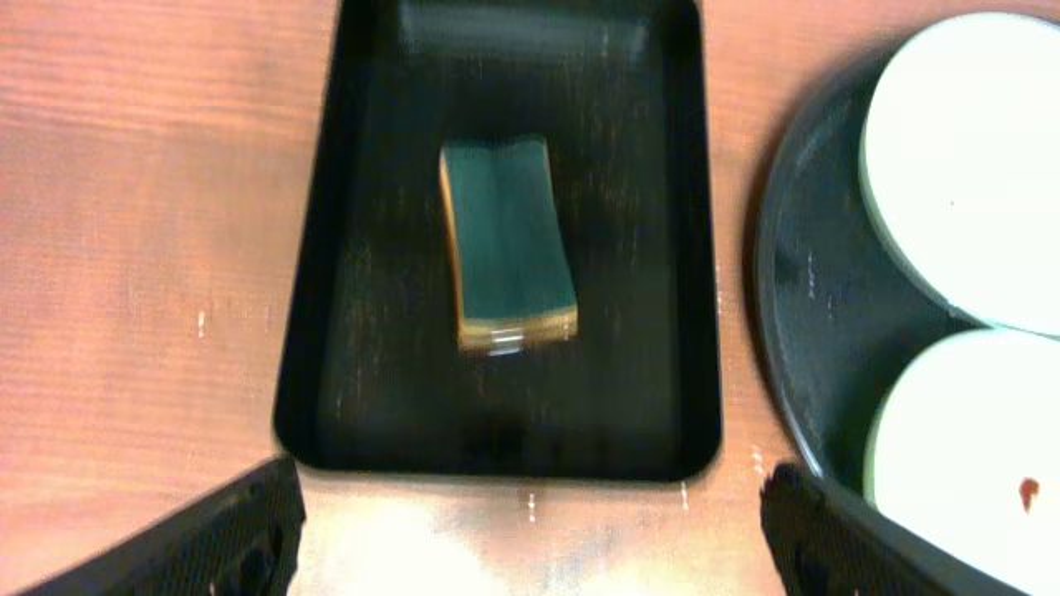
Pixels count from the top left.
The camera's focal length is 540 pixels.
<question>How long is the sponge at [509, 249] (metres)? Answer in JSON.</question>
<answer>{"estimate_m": 0.103}</answer>
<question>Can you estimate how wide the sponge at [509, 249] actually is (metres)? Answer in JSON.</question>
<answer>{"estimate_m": 0.052}</answer>
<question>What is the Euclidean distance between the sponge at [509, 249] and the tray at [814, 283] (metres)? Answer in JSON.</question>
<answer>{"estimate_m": 0.167}</answer>
